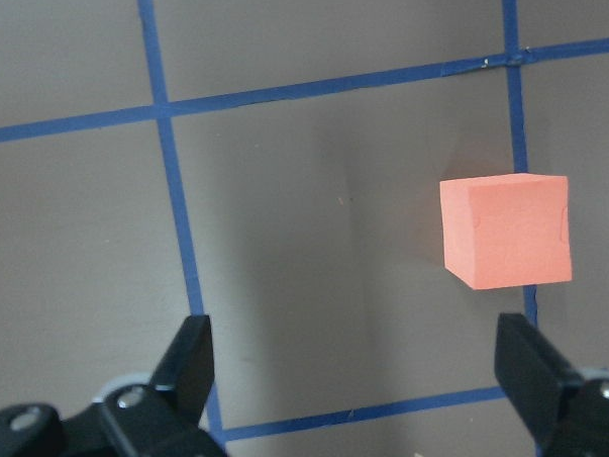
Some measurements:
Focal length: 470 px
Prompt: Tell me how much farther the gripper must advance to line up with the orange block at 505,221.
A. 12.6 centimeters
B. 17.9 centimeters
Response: A.

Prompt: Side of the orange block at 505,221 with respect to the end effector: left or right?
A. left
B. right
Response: B.

